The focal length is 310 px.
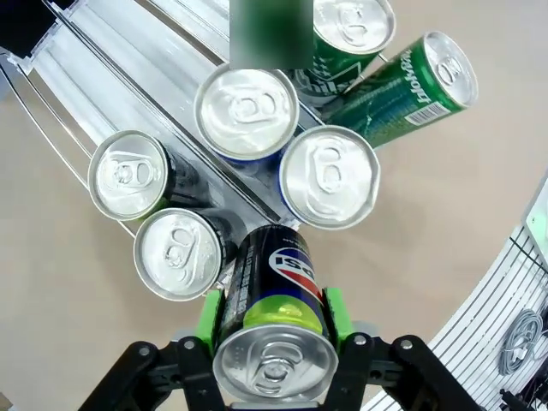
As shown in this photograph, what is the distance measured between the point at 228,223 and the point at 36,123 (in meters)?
0.27

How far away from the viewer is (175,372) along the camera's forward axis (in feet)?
0.31

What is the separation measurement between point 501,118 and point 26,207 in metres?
0.59

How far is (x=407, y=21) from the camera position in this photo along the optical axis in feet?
0.95

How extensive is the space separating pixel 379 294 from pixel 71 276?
33.8cm

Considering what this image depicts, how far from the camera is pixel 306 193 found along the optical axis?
0.15 m

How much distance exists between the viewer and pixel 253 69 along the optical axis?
0.15 meters

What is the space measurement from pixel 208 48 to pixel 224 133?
182 mm

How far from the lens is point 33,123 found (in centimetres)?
26.8

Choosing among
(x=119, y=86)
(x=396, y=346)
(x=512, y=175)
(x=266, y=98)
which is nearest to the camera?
(x=396, y=346)

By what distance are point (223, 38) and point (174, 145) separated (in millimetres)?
119

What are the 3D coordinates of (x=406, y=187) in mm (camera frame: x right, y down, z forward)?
(136, -21, 301)

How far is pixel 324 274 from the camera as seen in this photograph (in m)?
0.30

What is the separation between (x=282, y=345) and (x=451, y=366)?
0.56m

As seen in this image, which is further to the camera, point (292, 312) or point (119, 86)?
point (119, 86)

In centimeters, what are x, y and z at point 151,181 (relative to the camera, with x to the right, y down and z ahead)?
(-6.9, -1.5, 16.2)

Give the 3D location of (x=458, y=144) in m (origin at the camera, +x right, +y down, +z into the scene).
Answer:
(0.208, -0.072, 0.302)

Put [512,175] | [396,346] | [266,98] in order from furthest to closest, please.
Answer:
[512,175], [266,98], [396,346]

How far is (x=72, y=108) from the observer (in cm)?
26.7

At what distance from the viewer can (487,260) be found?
1.030ft

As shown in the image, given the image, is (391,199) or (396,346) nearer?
(396,346)

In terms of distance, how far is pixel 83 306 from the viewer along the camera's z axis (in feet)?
0.94

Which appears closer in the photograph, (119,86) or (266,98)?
(266,98)
